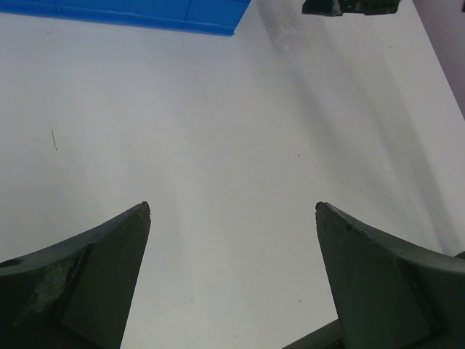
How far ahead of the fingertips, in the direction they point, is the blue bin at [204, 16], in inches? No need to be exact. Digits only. 14
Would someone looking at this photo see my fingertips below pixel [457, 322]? no
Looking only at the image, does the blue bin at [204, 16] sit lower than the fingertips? no
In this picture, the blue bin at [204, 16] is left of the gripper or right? left
